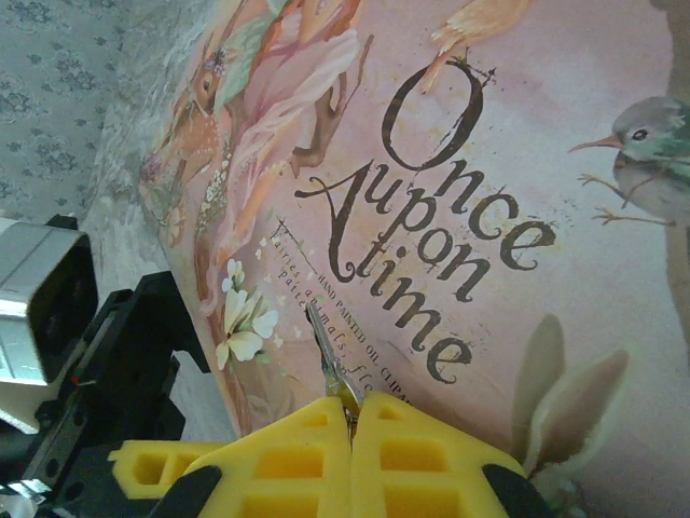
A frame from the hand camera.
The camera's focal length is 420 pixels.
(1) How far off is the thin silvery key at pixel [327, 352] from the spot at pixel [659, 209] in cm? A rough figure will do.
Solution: Close to 7 centimetres.
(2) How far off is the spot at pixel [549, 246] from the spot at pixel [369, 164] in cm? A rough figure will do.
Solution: Close to 5 centimetres.
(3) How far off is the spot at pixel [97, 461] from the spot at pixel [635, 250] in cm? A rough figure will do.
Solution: Close to 16 centimetres.
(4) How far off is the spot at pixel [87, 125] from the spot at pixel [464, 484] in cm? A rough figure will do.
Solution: Close to 70 centimetres.
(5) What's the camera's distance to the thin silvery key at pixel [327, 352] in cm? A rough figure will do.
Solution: I'd estimate 10 centimetres.
